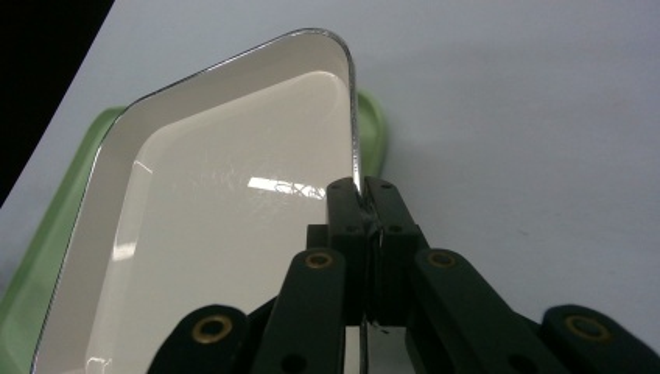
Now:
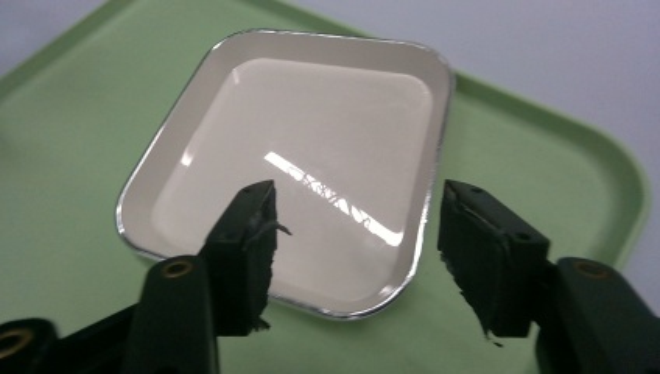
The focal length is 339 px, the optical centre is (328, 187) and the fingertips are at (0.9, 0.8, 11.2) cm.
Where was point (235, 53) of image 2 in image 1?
[128, 140]
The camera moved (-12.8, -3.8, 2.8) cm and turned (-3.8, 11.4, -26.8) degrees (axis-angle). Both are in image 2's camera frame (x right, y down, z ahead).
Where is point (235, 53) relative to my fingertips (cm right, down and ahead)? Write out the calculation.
Match in image 1: (128, 140)
Lens distortion: small
Corrected for the turn = (128, 140) rotated by (3.8, -11.4, 26.8) degrees = (79, -8)
Parallax in x = 79 - 235 = -156 px
Pixels from centre = 79 - 328 = -249 px
Depth = (focal length * move right - pixels from centre * move ahead) / parallax = (339 * (-12.8) - (-249) * 2.8) / (-156) = (-4339.2 - (-697.2)) / (-156) = -3642 / (-156) = 23.3 cm
Right of the camera = (x - centre x) * depth / focal length = (235 - 328) * 23.3 / 339 = -6.4 cm
Down from the camera = (y - centre y) * depth / focal length = (53 - 187) * 23.3 / 339 = -9.2 cm
From the fingertips = (right, down, depth) - fingertips = (-6.4, -9.2, 23.3) - (0.9, 0.8, 11.2) = (-7.3, -10.0, 12.1) cm
Between the fingers? no
